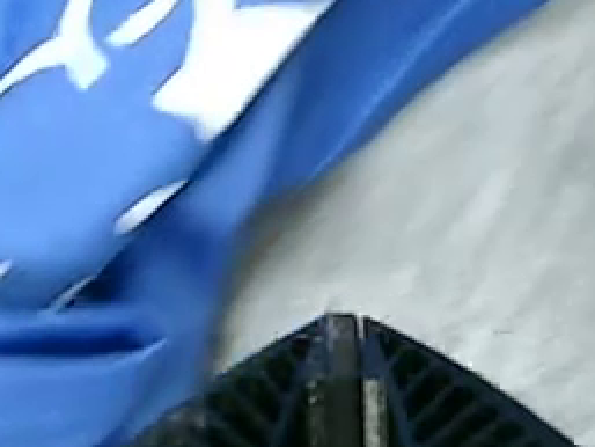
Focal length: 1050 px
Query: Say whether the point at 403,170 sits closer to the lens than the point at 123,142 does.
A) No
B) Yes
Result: A)
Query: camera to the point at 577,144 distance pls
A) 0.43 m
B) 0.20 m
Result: B)
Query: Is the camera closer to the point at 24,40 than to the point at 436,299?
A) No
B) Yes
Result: B)
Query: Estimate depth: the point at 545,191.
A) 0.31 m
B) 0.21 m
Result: B)
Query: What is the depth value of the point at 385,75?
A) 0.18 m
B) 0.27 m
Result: A)
